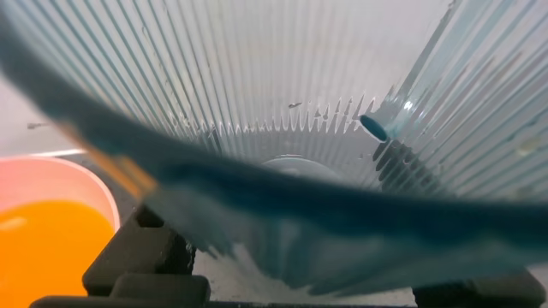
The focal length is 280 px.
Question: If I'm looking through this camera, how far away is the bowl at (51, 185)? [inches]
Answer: About 8 in.

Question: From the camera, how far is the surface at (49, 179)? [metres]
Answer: About 0.19 m.

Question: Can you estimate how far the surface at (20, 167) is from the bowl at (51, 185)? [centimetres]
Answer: About 2 cm.

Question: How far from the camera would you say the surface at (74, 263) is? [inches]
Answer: About 8 in.

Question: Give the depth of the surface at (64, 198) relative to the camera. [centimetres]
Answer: About 20 cm.

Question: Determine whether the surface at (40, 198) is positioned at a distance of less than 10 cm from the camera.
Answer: No.

